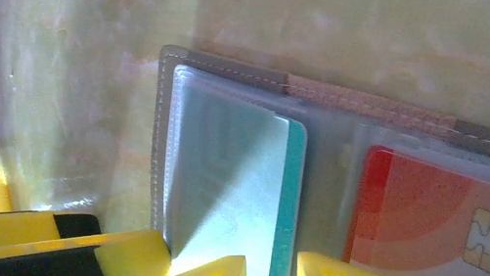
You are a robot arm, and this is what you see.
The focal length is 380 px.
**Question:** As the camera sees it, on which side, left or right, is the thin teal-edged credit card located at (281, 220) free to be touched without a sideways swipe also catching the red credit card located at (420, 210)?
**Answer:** left

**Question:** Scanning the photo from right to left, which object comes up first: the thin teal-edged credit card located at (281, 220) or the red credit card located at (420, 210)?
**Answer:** the red credit card

